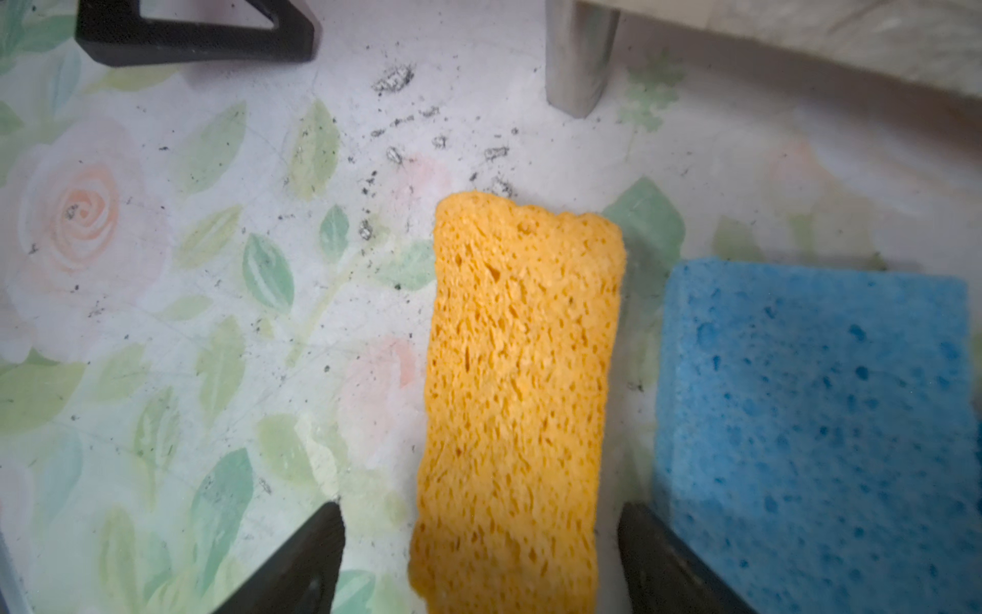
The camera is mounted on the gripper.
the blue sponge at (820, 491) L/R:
right
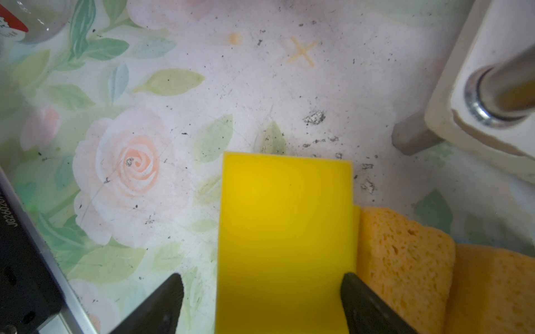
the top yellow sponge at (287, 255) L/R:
right
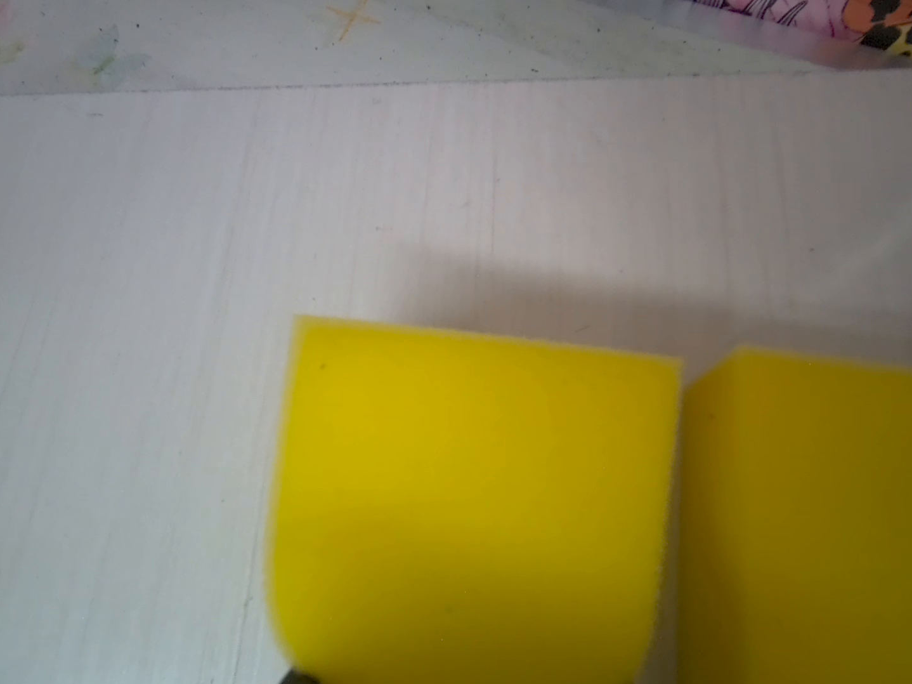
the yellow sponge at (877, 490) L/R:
right
